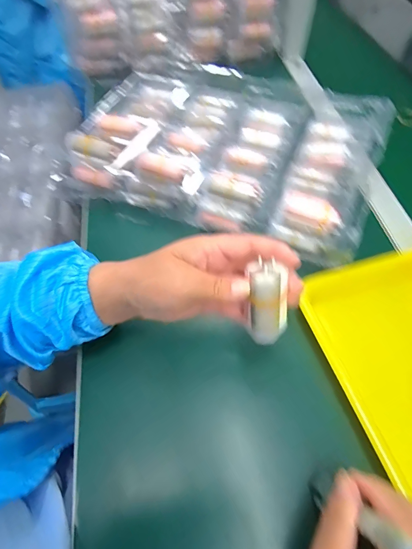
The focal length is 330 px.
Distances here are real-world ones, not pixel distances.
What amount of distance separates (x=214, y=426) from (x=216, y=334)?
0.355 ft

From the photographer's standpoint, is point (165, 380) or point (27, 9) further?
point (27, 9)

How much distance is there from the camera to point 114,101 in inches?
20.57

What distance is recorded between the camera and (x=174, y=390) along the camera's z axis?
402mm

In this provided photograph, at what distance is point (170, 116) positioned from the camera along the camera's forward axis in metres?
0.541

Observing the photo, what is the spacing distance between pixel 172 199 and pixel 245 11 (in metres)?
0.459

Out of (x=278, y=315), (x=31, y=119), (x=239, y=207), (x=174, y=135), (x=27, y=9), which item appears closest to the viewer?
(x=278, y=315)

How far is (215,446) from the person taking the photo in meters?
0.379

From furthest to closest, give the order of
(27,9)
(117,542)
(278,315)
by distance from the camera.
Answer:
1. (27,9)
2. (117,542)
3. (278,315)

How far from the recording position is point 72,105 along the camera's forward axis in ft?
2.053

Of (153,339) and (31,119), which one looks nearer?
(153,339)

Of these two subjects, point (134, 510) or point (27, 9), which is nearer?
point (134, 510)

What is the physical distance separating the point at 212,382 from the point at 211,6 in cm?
65.3

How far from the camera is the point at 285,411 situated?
37.9cm

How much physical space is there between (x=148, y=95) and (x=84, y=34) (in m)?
0.195

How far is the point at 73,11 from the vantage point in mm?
574

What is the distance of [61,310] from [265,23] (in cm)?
69.0

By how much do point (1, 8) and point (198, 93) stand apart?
948mm

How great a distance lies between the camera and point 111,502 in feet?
1.131

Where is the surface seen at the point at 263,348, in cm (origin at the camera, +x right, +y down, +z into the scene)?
(7.1, 9.1, 40.4)

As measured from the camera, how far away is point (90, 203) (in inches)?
18.33

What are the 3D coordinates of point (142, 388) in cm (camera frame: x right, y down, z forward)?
(-7.6, 13.7, 39.3)

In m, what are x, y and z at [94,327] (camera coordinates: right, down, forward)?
(-0.106, 0.050, 0.313)
